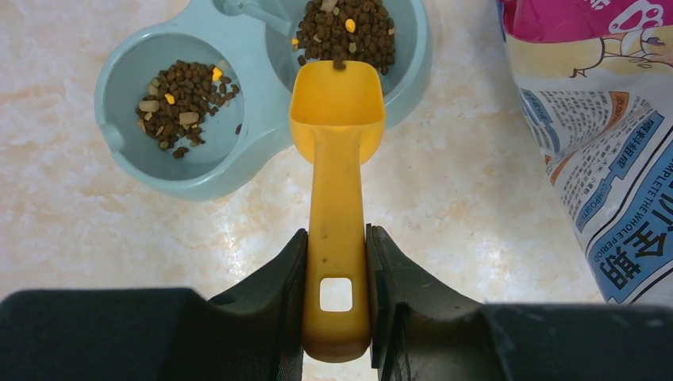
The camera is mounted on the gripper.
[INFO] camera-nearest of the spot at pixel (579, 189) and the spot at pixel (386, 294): The spot at pixel (386, 294).
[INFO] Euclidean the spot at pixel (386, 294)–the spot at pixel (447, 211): 259 millimeters.
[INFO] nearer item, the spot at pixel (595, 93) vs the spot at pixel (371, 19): The spot at pixel (595, 93).
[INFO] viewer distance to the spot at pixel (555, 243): 328 millimeters.
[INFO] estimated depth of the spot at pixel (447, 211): 330 millimeters.
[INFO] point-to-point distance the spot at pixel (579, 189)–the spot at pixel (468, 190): 139 millimeters.
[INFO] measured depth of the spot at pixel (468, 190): 328 millimeters.
